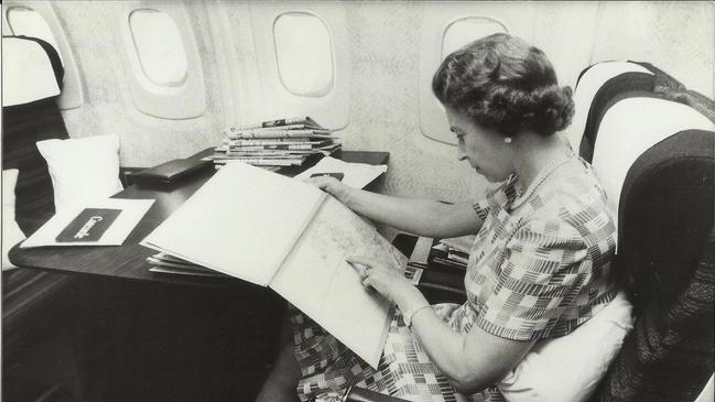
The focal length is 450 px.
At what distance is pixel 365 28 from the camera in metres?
1.68

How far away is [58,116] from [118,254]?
4.97ft

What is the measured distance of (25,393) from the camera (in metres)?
1.78

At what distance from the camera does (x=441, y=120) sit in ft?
5.78

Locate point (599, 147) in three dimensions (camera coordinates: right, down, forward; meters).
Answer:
(0.50, -0.11, 0.94)

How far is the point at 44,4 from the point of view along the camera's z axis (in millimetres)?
1982

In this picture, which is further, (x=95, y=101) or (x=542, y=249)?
(x=95, y=101)

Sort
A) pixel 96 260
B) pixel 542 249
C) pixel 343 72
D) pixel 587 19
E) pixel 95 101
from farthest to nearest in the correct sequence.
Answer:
1. pixel 95 101
2. pixel 343 72
3. pixel 587 19
4. pixel 96 260
5. pixel 542 249

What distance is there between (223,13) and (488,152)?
4.47 ft

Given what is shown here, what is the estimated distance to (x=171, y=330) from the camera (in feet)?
4.97

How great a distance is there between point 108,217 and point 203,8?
974 mm

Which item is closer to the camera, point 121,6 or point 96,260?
point 96,260

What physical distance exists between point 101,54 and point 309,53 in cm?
102

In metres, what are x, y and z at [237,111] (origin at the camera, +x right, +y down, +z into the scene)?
(-0.53, -0.40, 2.02)

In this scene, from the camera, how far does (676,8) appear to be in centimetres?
129

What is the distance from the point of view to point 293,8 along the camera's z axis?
1730mm

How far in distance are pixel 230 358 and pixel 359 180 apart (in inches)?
32.1

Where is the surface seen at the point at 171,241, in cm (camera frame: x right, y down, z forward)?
(-39, 8, 94)

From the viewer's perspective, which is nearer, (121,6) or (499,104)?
(499,104)

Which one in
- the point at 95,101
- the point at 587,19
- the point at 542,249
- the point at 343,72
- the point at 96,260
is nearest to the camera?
the point at 542,249

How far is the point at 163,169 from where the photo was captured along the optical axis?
5.33ft

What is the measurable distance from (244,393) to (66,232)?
2.77ft

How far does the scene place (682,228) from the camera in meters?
0.61
